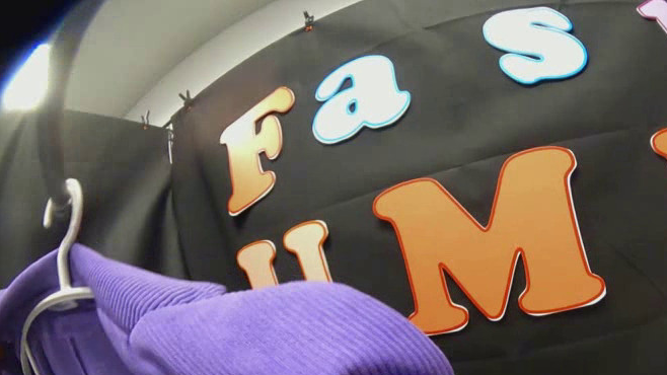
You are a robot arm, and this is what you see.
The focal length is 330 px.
For this image, determine the depth of the surface at <500, 305>. [cm] No need to be exact. Don't use digits.
Forty-six centimetres
What's the z-distance of the surface at <468, 192> from the camera? [cm] No need to be exact. Don't use digits.
Fifty-three centimetres
Please tell me whether the garment @ <275, 363> or the surface at <572, 188> is farther from the camera.
The surface at <572, 188>
If I drew a straight line from the surface at <529, 53> to the garment @ <275, 363>, how long would it be? [cm] No need to be exact. Don't use digits.
Seventy-three centimetres
What's the distance from my viewpoint to the surface at <529, 53>? [cm] No need to be exact. Don't use digits.
Fifty-five centimetres
